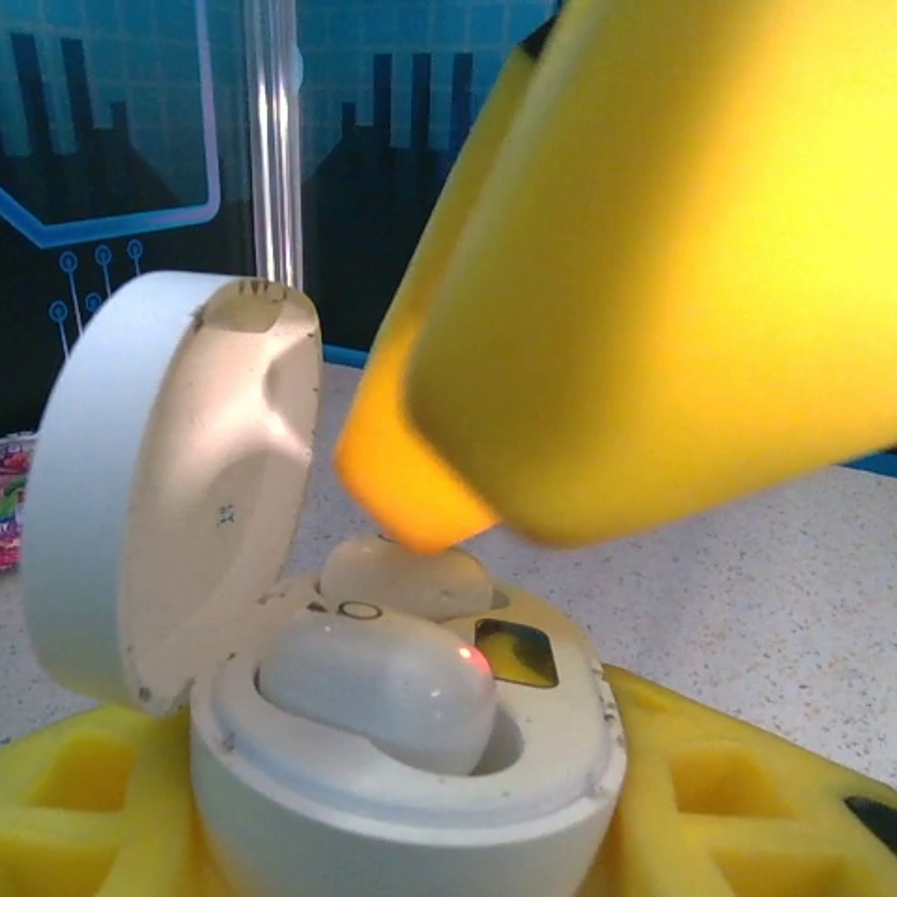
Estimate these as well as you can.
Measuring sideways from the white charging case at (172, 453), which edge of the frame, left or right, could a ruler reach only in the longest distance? right
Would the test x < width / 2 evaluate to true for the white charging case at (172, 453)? yes
